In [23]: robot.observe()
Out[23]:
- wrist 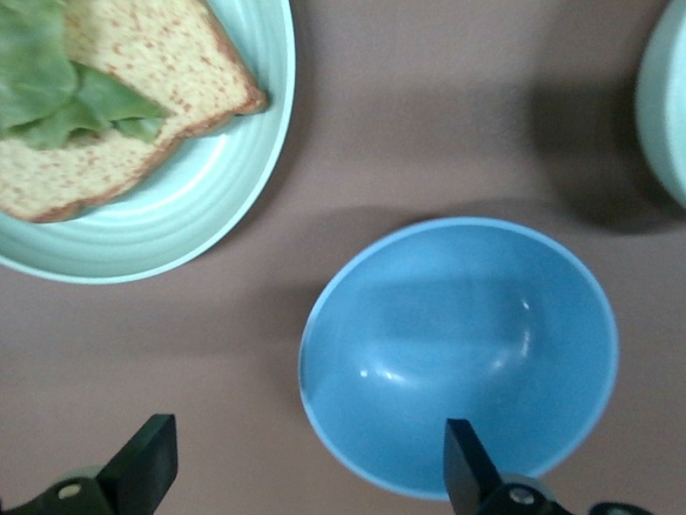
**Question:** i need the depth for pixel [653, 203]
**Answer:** About 22.7 cm.

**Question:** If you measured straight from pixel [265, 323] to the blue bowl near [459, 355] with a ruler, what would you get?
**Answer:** Somewhere around 10.7 cm.

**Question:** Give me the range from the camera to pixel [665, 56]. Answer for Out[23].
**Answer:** That's 16.3 cm.

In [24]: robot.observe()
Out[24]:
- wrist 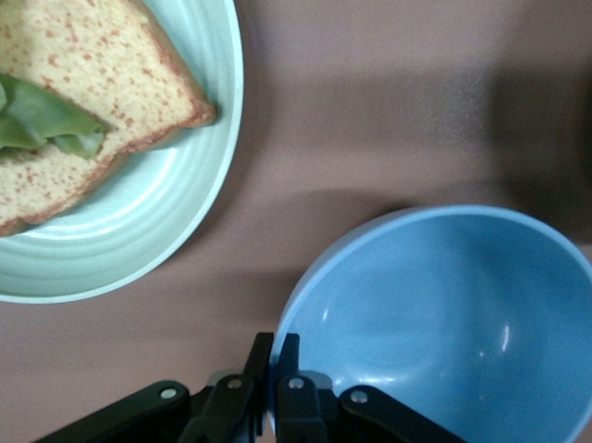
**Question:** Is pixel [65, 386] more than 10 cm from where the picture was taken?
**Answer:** yes

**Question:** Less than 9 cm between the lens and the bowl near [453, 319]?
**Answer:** no

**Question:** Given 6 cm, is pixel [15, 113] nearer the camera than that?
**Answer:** no

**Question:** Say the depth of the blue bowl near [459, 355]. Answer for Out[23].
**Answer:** It's about 24.0 cm away.

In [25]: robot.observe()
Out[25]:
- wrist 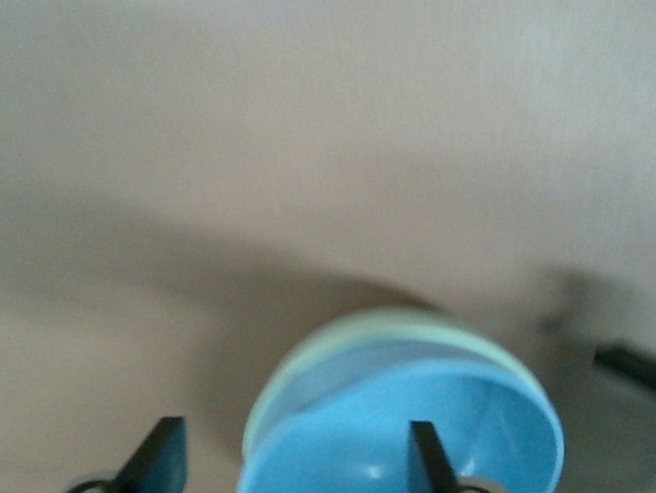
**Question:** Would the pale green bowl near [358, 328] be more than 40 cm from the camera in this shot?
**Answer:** no

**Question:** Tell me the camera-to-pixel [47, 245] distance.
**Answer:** Close to 24.0 cm.

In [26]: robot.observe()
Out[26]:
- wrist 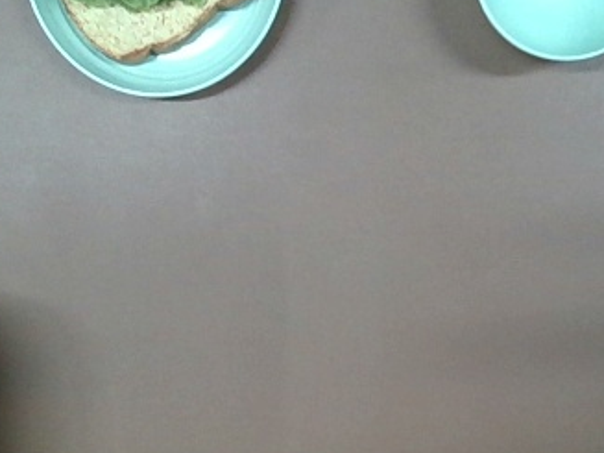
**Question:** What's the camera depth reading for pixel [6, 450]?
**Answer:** About 63.3 cm from the camera.

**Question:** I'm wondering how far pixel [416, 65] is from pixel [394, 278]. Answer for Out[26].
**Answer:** It comes to 16.9 cm.

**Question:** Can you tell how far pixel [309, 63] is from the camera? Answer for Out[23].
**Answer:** About 21.3 cm.

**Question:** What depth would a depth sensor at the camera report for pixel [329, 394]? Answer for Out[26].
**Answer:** 60.4 cm or so.

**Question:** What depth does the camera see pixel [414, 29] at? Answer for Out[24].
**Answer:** Around 16.2 cm.

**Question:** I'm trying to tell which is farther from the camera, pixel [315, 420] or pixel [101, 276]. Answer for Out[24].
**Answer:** That would be pixel [101, 276].

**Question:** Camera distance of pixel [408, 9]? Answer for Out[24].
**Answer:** Roughly 16.0 cm from the viewpoint.

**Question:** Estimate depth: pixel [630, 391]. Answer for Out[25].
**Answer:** I'd estimate 26.8 cm.

